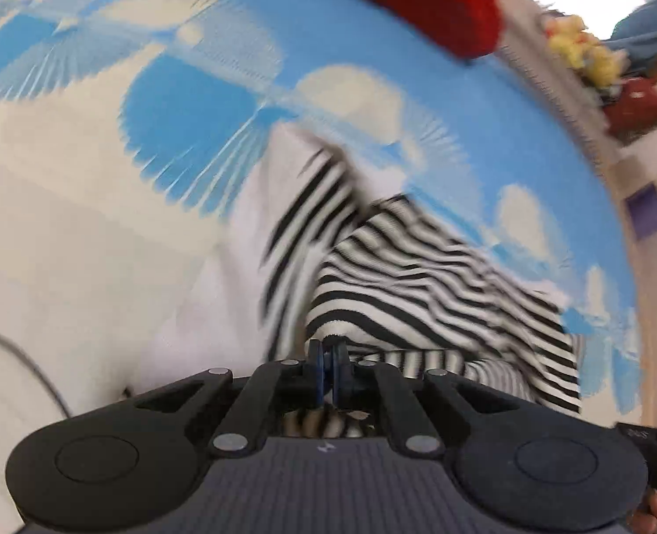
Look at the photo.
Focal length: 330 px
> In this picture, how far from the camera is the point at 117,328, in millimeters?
Estimated at 169 mm.
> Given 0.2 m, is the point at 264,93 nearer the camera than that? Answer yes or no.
No
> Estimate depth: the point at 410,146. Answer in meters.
Depth: 0.345 m.
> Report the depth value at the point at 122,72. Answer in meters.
Its depth is about 0.221 m.
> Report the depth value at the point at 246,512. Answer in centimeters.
The camera is 4.1 cm from the point at 246,512.
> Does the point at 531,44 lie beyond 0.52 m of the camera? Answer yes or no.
Yes
